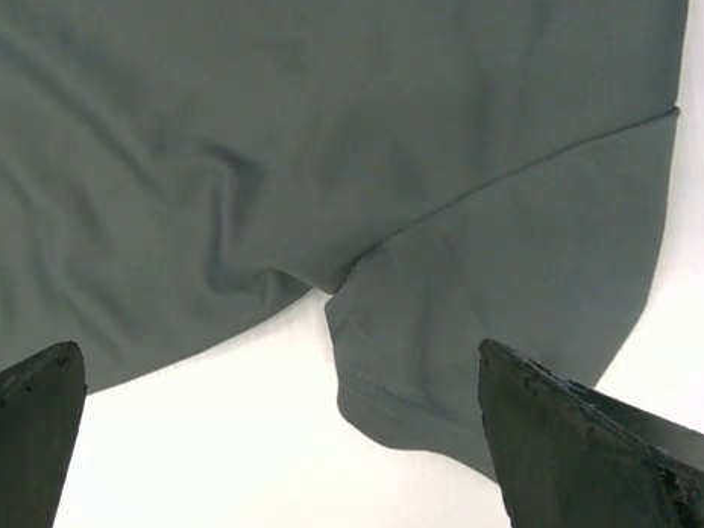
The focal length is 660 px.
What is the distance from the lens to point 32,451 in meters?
0.110

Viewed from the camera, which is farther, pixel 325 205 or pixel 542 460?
pixel 325 205

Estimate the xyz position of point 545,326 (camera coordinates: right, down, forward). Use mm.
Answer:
(77, 25, 274)

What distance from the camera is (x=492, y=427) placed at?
140 mm

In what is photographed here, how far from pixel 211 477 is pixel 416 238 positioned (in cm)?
14.2

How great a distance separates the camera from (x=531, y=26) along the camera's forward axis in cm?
25.4

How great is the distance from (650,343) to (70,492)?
265 mm

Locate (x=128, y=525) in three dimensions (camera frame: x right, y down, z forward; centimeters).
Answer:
(-10.7, 12.4, 30.1)

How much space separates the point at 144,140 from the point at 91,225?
4.5 cm

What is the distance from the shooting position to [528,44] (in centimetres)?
25.5

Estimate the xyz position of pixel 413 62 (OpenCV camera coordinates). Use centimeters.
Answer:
(2.3, -7.9, 25.8)

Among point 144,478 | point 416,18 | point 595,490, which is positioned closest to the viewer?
point 595,490

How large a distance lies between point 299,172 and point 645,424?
0.193m

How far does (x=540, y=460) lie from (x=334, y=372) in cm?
17.4

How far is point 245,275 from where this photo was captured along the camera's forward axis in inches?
10.92

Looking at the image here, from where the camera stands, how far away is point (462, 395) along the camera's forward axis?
280mm

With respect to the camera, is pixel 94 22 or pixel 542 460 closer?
pixel 542 460

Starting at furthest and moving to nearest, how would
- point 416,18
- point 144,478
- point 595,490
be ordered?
point 144,478 → point 416,18 → point 595,490

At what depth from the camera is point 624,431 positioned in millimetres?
93

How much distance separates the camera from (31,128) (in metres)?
0.272

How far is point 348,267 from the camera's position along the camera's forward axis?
0.274 meters

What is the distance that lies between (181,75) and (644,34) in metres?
0.181
